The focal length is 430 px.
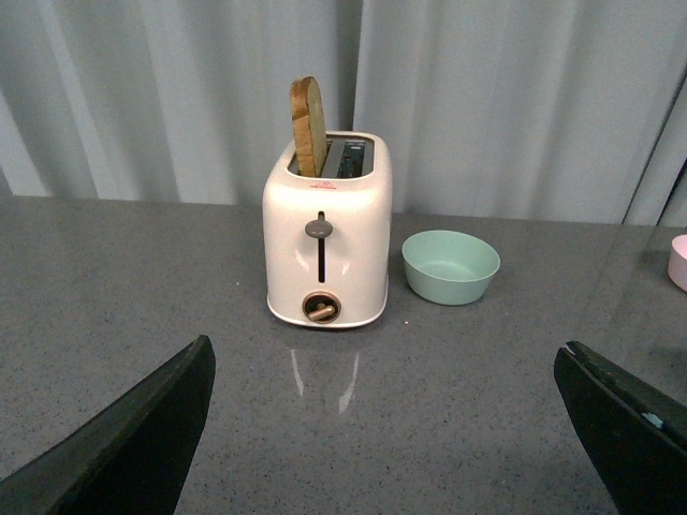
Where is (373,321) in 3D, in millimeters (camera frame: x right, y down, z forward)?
(34, 66, 489)

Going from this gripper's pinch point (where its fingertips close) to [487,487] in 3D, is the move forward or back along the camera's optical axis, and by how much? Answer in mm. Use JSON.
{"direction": "forward", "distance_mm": 218}

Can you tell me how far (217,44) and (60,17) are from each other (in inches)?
8.27

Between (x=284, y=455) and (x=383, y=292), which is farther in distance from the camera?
(x=383, y=292)

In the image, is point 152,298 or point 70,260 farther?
point 70,260

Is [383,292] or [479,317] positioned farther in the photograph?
[479,317]

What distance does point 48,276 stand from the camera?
21.94 inches

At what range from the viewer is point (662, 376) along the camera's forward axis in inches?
16.55

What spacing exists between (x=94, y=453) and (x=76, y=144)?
79.4cm

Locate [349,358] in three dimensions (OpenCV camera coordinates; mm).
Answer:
(7, 97, 437)

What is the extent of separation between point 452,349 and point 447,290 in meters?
0.072

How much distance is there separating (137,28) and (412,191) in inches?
18.82

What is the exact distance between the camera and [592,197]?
2.315 feet

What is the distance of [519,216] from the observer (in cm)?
73.6

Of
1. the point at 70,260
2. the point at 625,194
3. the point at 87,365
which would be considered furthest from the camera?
the point at 625,194

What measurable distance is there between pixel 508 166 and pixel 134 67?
599 mm

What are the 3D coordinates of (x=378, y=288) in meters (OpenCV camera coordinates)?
(0.037, 0.025, 0.447)

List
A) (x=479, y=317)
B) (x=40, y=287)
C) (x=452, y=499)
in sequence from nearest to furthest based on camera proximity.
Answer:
(x=452, y=499) → (x=479, y=317) → (x=40, y=287)

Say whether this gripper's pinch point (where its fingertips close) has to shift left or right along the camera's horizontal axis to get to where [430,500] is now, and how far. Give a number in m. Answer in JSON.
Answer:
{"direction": "right", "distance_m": 0.056}

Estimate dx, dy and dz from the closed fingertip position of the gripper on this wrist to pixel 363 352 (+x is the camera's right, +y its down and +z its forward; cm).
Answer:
(1.2, 7.1, 34.4)

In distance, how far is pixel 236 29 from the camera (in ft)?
1.992

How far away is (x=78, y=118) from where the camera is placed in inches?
25.76

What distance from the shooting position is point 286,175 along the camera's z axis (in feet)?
1.363

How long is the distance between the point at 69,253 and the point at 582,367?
0.684 metres

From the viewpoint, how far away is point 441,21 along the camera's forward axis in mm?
578

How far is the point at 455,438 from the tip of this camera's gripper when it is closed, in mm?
297

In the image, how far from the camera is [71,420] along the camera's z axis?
36.6cm
